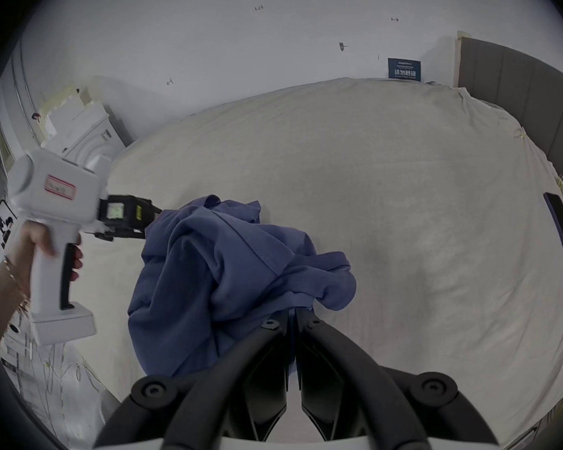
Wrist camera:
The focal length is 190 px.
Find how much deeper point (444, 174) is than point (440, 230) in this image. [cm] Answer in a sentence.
The distance from the camera to point (444, 174) exceeds that to point (440, 230) by 4.0 cm.

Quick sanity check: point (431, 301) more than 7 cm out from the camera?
Yes

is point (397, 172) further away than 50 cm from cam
No

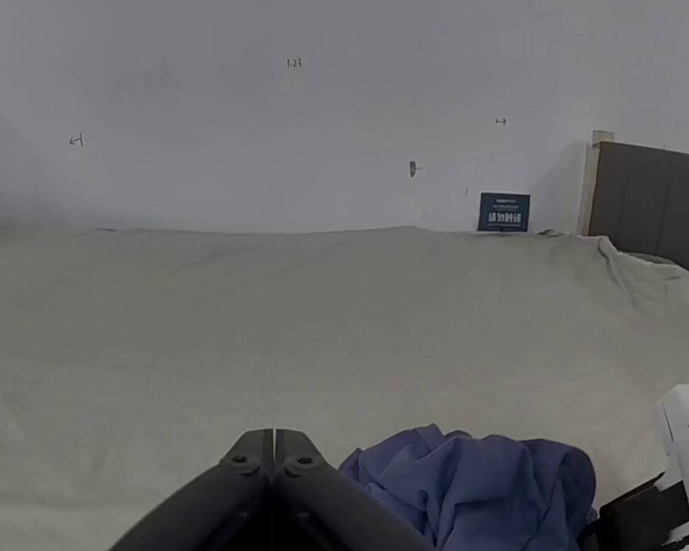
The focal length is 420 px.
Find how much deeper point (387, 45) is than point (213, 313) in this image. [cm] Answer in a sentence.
The distance from the camera to point (387, 45) exceeds that to point (213, 313) by 43.3 cm.

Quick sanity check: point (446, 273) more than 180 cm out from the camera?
No

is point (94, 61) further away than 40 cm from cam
Yes

